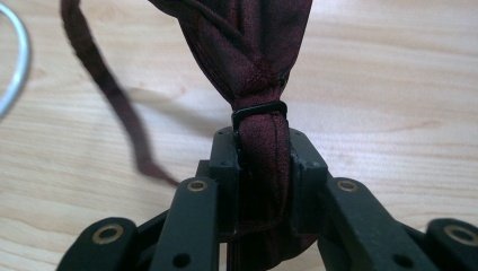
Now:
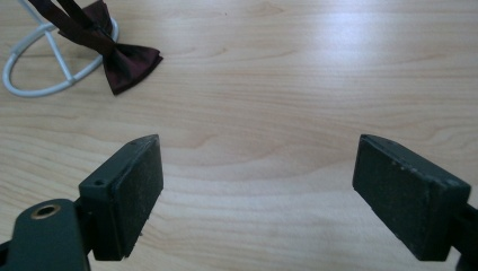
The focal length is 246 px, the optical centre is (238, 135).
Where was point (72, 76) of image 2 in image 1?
out of view
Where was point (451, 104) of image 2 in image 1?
[435, 195]
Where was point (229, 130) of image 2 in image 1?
hidden
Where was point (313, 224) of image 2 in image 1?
out of view
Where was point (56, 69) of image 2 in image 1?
out of view
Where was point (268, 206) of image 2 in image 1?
out of view
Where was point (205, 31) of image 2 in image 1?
[155, 52]
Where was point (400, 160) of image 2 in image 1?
on the gripper
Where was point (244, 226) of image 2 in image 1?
out of view
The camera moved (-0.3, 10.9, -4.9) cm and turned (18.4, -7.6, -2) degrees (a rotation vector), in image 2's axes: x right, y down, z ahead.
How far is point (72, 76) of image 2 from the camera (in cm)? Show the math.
In image 1: out of view, so can't triangulate
Depth ≈ 24.8 cm
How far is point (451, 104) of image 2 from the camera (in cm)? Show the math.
In image 1: (435, 195)
Lens distortion: small
Corrected for the turn = (435, 195) rotated by (-18.4, 7.6, 2) degrees = (532, 317)
Parallax in y = 317 - 104 = 213 px
Pixels from centre = 317 - 135 = 182 px
Depth = (focal length * move down - pixels from centre * move ahead) / parallax = (246 * 10.9 - 182 * (-4.9)) / 213 = (2681.4 - (-891.8)) / 213 = 3573.2 / 213 = 16.8 cm
